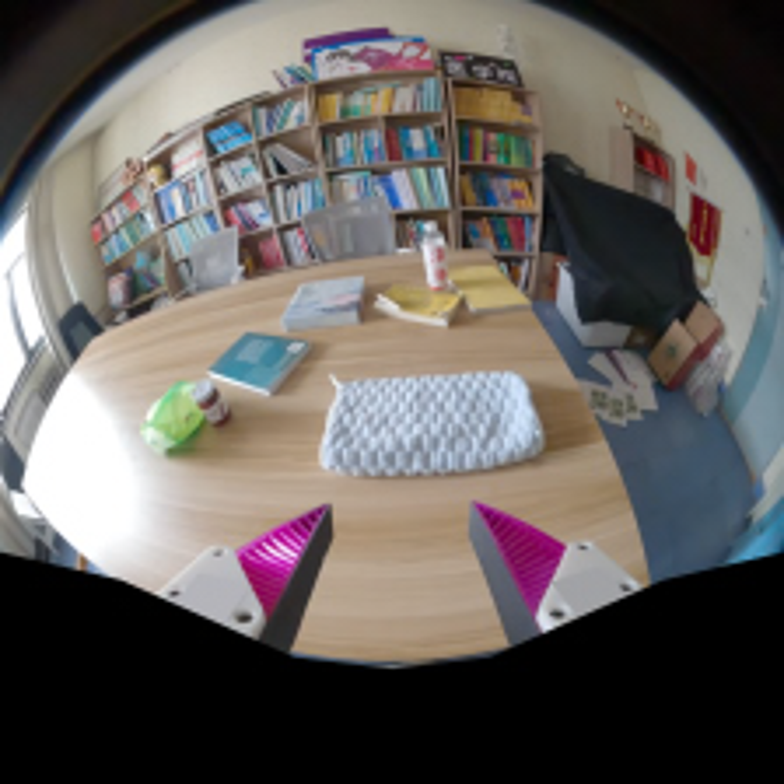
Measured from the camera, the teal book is 692 mm away.
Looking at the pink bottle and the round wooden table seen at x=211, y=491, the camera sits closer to the round wooden table.
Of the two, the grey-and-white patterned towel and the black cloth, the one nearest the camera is the grey-and-white patterned towel.
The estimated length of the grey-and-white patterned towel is 345 mm.
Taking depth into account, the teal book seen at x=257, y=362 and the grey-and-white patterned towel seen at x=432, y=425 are 461 mm apart.
